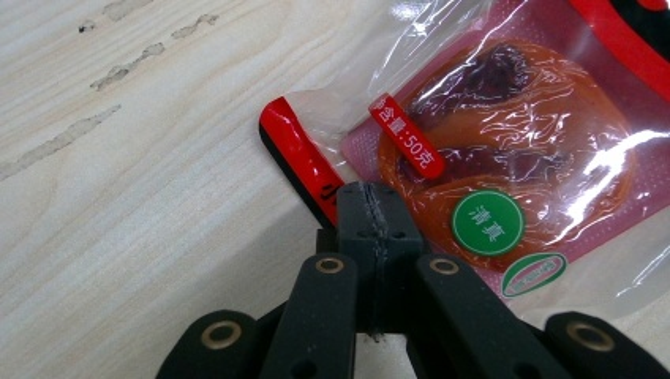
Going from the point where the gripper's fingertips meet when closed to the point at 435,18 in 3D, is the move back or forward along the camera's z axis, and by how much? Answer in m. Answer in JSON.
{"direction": "forward", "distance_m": 0.020}

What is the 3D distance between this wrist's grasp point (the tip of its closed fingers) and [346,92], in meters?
0.05

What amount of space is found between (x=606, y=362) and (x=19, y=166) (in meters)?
0.16

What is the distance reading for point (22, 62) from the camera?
0.12 meters

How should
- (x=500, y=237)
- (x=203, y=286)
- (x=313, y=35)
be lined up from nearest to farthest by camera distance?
1. (x=500, y=237)
2. (x=203, y=286)
3. (x=313, y=35)

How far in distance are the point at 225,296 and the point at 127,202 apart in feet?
0.15

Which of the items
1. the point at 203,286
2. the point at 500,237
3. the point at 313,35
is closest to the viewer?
the point at 500,237

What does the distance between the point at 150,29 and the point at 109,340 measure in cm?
11.0

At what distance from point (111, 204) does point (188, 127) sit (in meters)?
0.04

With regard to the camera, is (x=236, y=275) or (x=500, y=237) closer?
(x=500, y=237)

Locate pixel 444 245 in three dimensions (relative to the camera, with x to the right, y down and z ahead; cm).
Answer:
(2.8, 1.4, 8.8)

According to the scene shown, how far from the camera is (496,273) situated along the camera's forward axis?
86 millimetres

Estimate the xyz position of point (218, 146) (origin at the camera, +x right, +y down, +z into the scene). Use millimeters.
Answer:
(-41, -15, 120)

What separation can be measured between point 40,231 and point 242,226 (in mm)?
65

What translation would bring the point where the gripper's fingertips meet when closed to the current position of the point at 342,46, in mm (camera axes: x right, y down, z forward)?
(-7, -63, 19)

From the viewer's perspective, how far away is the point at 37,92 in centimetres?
12.1

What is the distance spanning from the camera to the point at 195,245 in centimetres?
11.1

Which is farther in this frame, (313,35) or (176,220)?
(313,35)

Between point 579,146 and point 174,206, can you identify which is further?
point 174,206

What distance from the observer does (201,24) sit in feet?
0.43

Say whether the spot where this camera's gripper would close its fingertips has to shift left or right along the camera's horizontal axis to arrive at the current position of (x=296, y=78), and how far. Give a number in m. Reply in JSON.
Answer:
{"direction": "left", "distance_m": 0.024}

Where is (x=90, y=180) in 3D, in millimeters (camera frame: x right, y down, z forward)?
(-82, -3, 115)

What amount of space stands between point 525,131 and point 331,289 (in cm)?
6.3

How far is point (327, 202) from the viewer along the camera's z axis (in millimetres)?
108

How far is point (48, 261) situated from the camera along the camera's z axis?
0.353ft

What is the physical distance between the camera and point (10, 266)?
0.11 m

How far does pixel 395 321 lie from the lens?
0.08 meters
